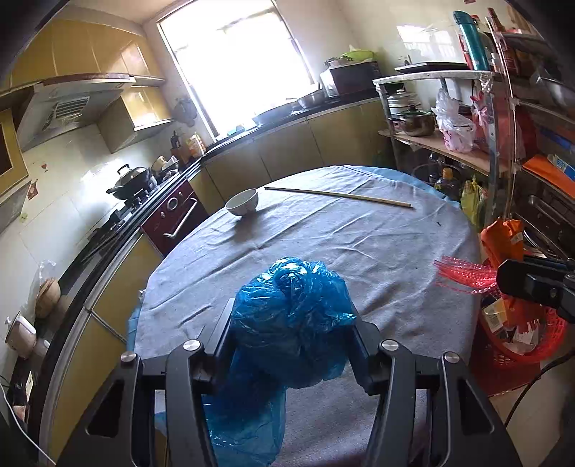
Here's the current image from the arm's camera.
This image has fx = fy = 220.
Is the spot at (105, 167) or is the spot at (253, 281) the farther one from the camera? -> The spot at (105, 167)
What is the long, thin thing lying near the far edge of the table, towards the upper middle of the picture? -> It is a thin wooden stick.
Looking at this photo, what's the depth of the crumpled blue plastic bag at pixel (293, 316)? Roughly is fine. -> 86 mm
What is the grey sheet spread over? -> The table
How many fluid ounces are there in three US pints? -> Three US pints are 48 US fluid ounces.
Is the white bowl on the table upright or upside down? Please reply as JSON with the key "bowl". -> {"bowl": "upright"}
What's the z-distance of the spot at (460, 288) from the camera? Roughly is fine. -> 238 mm
